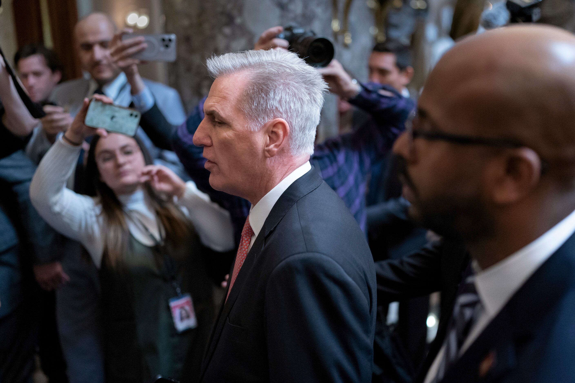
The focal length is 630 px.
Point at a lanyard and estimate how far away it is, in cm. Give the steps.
Pixel: (160, 251)
Edge pixels: (127, 211), (181, 294)
Apparent span = sqrt((181 - 127)^2 + (294 - 211)^2) = 99 px
Real span: about 26.4 cm
Depth = focal length * real span / apparent span = 630 * 26.4 / 99 = 168.0 cm
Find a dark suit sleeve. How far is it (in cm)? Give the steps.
Pixel: (410, 274)
Edge pixels: (377, 291), (444, 250)
Apparent span = sqrt((444 - 377)^2 + (291 - 250)^2) = 79 px
Real span: about 17.3 cm
Depth = focal length * real span / apparent span = 630 * 17.3 / 79 = 138.0 cm
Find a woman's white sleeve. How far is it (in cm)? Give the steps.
Pixel: (65, 200)
Edge pixels: (46, 153), (98, 266)
Apparent span = sqrt((98 - 46)^2 + (266 - 153)^2) = 124 px
Real span: about 31.0 cm
Depth = focal length * real span / apparent span = 630 * 31.0 / 124 = 157.5 cm
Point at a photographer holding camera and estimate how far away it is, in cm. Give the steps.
Pixel: (324, 153)
Edge pixels: (163, 148), (402, 130)
Apparent span = sqrt((402 - 163)^2 + (148 - 130)^2) = 240 px
Real span: about 63.0 cm
Depth = focal length * real span / apparent span = 630 * 63.0 / 240 = 165.4 cm
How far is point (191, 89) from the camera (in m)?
2.113
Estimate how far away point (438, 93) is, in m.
0.921
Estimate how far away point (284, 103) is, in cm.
119.3
